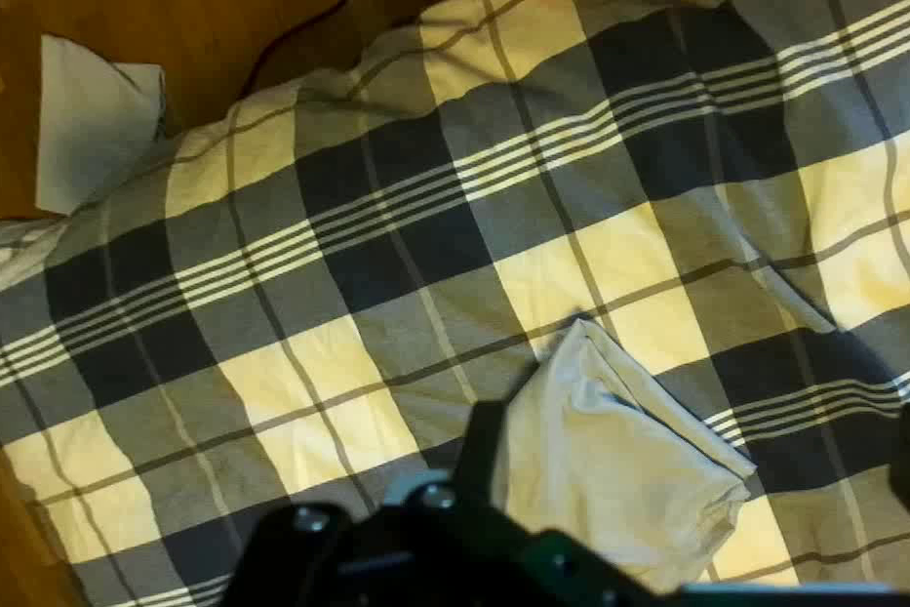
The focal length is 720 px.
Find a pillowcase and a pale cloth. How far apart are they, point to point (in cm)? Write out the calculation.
Pillowcase: at (634, 478), depth ≈ 69.8 cm
Pale cloth: at (94, 121), depth ≈ 129.7 cm
Offset across the image ≈ 106.3 cm
Depth offset = 129.7 - 69.8 = 59.9 cm
Straight-line distance = √(offset across the image² + depth offset²) = √(106.3² + 59.9²) = 122.0 cm
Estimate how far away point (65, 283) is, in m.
0.757
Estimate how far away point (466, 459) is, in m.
0.129
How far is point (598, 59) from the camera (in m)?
0.625
